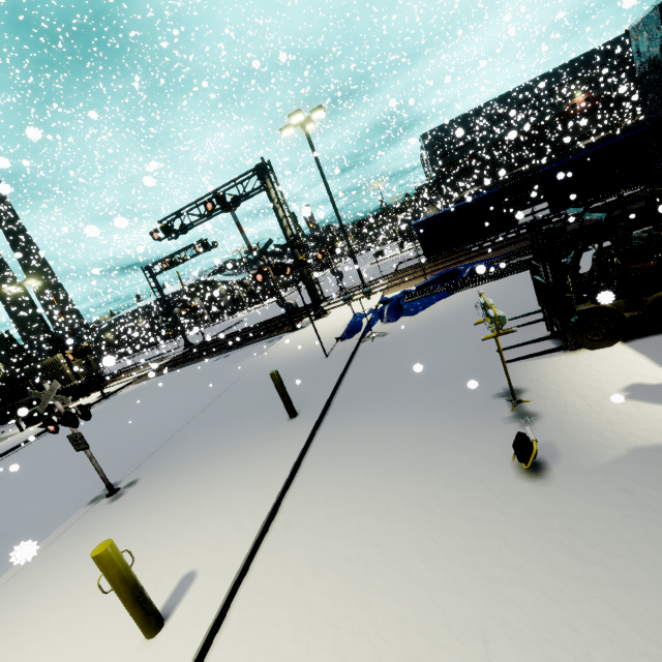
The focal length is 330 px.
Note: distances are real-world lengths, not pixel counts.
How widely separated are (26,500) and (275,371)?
9.55 metres

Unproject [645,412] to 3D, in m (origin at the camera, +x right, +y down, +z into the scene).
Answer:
(3.82, 0.99, 4.02)

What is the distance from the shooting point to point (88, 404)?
23.4 feet

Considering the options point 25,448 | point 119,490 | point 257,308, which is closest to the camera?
point 119,490

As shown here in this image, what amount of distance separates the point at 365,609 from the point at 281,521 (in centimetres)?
187

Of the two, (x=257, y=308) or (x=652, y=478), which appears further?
(x=257, y=308)

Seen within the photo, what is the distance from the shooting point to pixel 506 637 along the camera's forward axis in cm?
252

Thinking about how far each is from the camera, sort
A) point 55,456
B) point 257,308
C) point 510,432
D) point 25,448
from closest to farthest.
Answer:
point 510,432 < point 55,456 < point 25,448 < point 257,308

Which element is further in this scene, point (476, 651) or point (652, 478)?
point (652, 478)

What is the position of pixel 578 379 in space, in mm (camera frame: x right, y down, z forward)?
(3827, 743, 5113)

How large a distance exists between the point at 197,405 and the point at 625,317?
12.7m

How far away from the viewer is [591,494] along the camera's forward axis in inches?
130

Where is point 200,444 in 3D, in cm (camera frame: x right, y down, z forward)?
(-323, 279, 816)

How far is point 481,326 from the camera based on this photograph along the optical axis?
8750mm

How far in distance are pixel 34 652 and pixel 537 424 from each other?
6908 mm

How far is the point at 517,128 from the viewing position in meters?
48.0

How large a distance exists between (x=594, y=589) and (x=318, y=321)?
1643cm

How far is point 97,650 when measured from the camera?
3658mm

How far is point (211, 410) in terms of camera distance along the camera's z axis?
10477 millimetres

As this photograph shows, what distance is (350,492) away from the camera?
15.4 ft

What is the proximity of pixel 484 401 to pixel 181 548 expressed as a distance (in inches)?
202

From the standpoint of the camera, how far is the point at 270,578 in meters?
3.84

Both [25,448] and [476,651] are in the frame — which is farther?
[25,448]
